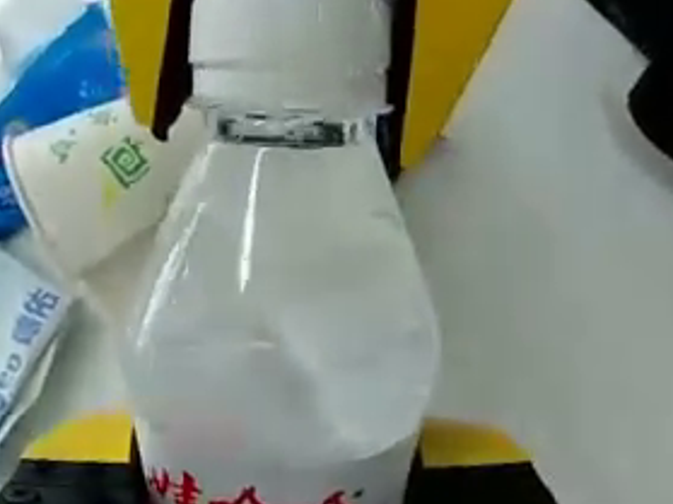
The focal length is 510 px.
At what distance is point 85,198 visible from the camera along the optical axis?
0.602 feet

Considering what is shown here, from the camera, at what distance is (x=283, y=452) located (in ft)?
0.22

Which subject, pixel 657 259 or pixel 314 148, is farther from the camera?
pixel 657 259

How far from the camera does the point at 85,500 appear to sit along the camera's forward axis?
0.07m

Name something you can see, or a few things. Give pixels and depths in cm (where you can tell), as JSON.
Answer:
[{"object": "white table", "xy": [613, 288], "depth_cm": 21.7}, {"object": "paper cup", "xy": [97, 182], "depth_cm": 18.6}, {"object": "white cap", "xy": [288, 32], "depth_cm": 6.5}, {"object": "blue tissue pack", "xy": [47, 85], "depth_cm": 23.4}, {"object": "clear water bottle", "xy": [278, 362]}]

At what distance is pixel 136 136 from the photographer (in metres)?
0.19

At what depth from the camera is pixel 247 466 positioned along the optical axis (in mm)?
69

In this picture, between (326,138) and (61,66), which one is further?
(61,66)

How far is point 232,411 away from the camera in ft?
0.22

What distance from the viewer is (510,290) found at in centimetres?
22.3

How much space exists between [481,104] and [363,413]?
0.765 feet

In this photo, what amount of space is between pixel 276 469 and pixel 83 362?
0.618 feet

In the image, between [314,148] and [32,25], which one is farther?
[32,25]

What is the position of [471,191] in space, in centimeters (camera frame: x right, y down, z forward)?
(6.6, -2.8, 24.5)

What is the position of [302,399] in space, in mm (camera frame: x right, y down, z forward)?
(-4, 20, 68)

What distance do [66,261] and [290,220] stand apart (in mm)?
158

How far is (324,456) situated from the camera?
0.07 m
